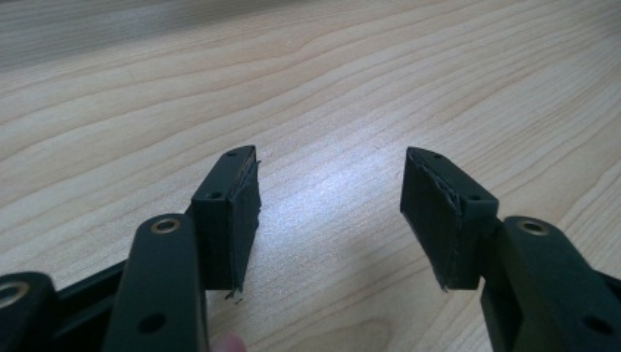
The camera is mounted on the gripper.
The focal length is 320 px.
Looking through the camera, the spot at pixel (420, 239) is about 0.095 meters away.
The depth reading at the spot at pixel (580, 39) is 0.229 meters.
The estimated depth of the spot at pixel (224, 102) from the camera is 0.138 meters.
